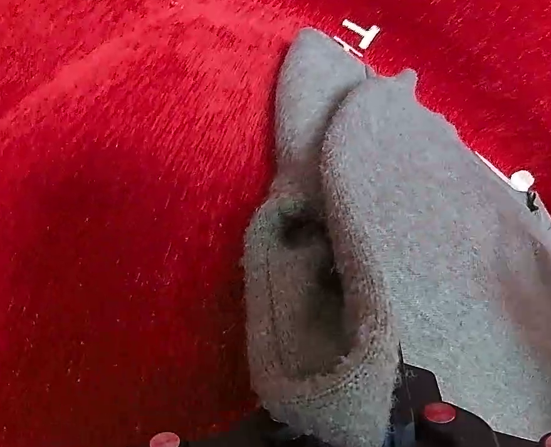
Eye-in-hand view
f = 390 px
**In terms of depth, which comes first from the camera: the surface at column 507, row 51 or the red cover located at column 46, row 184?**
The red cover located at column 46, row 184, I think.

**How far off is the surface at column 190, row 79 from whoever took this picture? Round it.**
That's 19 cm.

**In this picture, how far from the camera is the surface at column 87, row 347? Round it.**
Its depth is about 10 cm.

